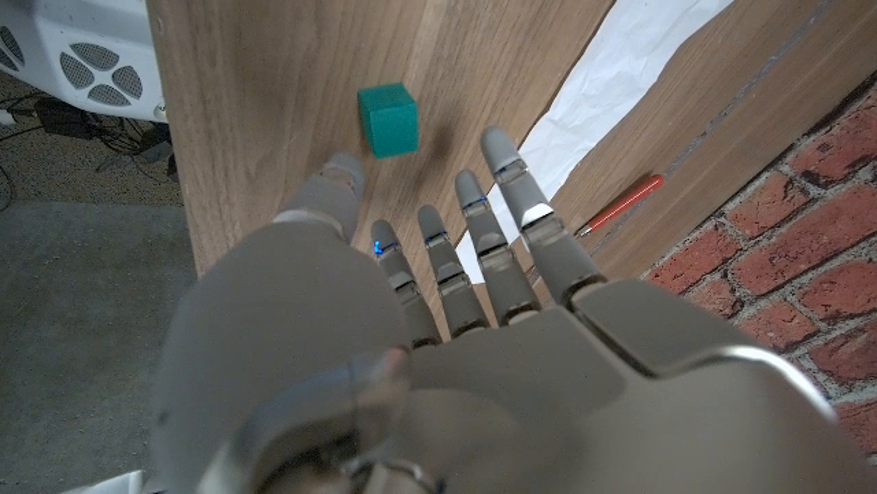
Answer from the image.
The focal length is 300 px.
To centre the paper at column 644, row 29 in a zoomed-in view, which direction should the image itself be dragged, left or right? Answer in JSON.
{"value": "left"}
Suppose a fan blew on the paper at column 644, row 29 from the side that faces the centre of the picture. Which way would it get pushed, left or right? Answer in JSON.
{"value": "right"}
